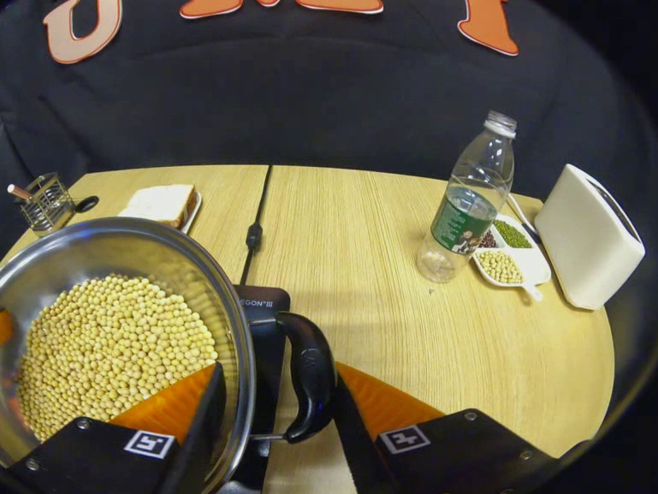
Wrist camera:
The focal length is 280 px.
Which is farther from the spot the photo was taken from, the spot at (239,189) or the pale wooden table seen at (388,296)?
the spot at (239,189)
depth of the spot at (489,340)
26.4 cm
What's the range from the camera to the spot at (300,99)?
45.2 cm
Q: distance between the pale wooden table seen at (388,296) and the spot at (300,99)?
42.0 cm
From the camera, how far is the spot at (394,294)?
30.4 cm
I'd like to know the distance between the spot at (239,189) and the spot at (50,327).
35.3 cm
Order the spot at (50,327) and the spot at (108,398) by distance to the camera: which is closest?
the spot at (108,398)
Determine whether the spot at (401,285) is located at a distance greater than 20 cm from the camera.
yes
